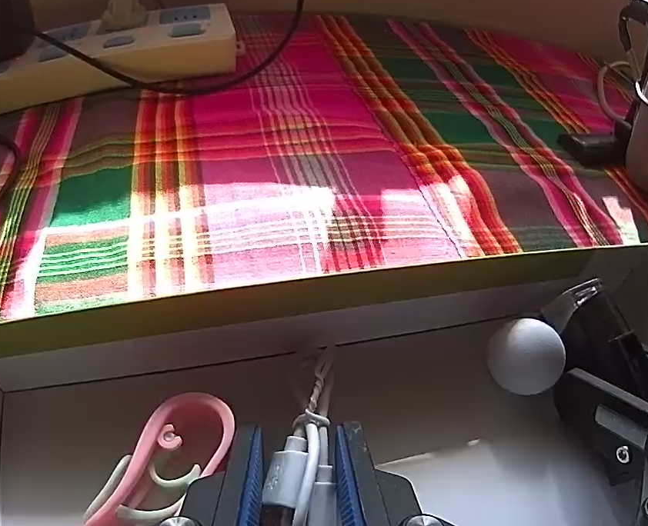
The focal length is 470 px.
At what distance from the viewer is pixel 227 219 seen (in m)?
0.181

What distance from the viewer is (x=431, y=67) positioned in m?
0.315

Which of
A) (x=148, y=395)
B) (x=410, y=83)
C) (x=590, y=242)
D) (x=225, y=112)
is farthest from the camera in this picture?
(x=410, y=83)

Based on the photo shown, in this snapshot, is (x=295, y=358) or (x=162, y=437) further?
(x=295, y=358)

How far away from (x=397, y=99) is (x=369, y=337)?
17.5 cm

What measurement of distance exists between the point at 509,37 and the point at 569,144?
0.664 feet

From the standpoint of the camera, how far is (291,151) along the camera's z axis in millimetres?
221

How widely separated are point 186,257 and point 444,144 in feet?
0.495

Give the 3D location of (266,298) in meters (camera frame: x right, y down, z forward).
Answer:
(-0.015, 0.009, 0.122)

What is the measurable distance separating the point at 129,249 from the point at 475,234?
0.459ft

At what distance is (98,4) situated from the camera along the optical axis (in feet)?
1.028

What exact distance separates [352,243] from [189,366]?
0.077 meters

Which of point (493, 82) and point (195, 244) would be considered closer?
point (195, 244)

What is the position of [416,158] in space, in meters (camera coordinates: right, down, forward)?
(0.046, -0.052, 0.228)

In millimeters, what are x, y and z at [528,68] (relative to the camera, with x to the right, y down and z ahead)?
(174, -170, 355)

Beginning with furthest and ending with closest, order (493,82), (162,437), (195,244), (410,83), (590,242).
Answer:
(493,82), (410,83), (590,242), (195,244), (162,437)

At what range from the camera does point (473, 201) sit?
0.684 ft

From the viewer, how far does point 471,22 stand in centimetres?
40.2

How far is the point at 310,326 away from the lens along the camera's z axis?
0.135m

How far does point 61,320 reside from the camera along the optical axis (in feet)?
0.350

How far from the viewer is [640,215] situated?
0.233 m

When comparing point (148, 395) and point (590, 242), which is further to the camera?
point (590, 242)

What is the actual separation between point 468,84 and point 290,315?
0.251m
